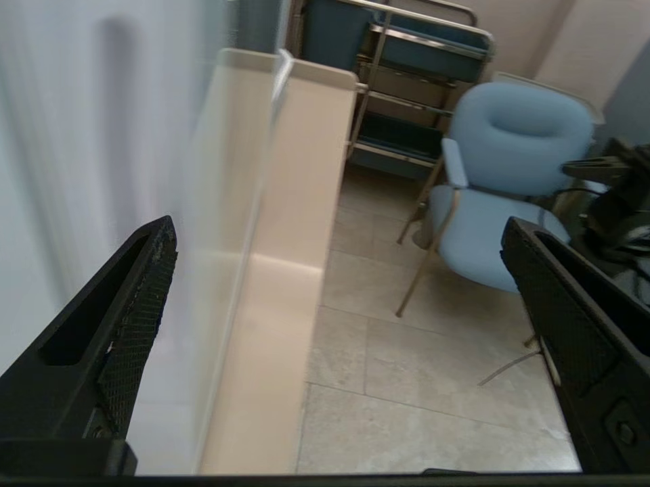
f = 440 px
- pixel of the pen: not in view
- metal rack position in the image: column 405, row 81
